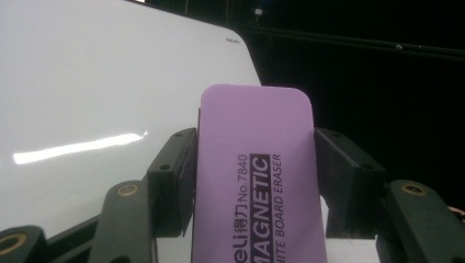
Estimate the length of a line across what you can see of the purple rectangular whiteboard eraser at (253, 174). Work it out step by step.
Actual size ~ 4.3 cm
Opposite edges: (197, 174), (316, 174)
Apparent size = 316 - 197 = 119 px
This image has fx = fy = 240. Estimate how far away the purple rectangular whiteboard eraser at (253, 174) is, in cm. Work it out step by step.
Depth = focal length * actual size / apparent size = 240 * 4.3 / 119 = 8.7 cm
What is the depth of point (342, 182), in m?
0.07
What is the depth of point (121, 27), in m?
0.22
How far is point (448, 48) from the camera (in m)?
0.82
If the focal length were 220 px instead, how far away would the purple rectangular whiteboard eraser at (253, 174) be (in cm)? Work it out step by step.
Depth = focal length * actual size / apparent size = 220 * 4.3 / 119 = 7.9 cm
